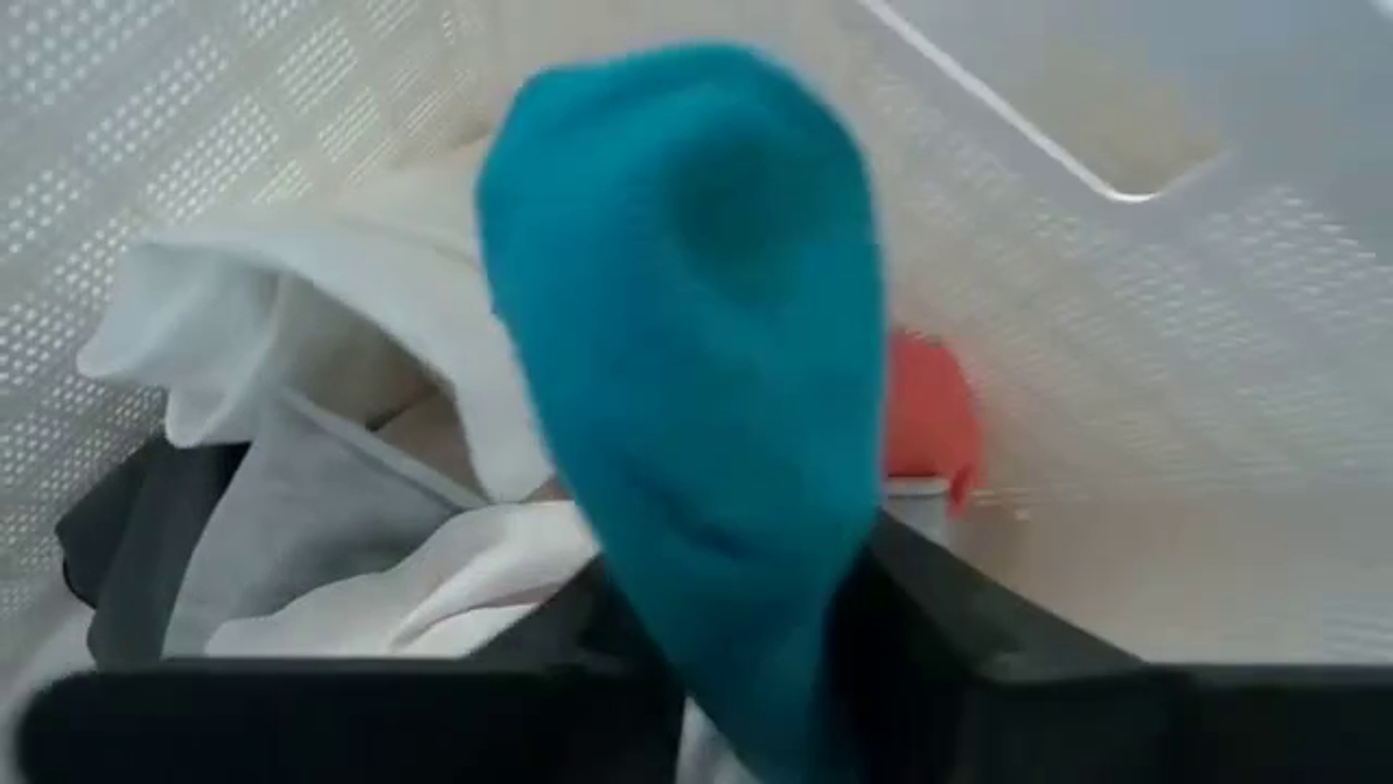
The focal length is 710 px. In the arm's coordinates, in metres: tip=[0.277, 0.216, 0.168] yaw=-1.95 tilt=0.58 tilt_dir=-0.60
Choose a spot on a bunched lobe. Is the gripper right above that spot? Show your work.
Bunched lobe: at (686, 373)
Spot straight below the gripper: (766, 521)
Gap right in the image ~ -0.017 m
Gap up in the image ~ 0.011 m
Image right, in the arm's axes = (cos(yaw), sin(yaw)) = (cos(-1.95), sin(-1.95)) = (-0.370, -0.929)
Image up, in the arm's axes = (-sin(yaw), cos(yaw)) = (0.929, -0.370)
Move = gap right * image right + gap up * image up = -0.017 * (-0.370, -0.929) + 0.011 * (0.929, -0.370) = (0.017, 0.012) m
Goal = tip + move = (0.277, 0.216) + (0.017, 0.012) = (0.294, 0.228) m
Length of the move = sqrt(0.017**2 + 0.012**2) = 0.021 m
Lined up (within 0.02 m)? 0.021 >= 0.02, so no
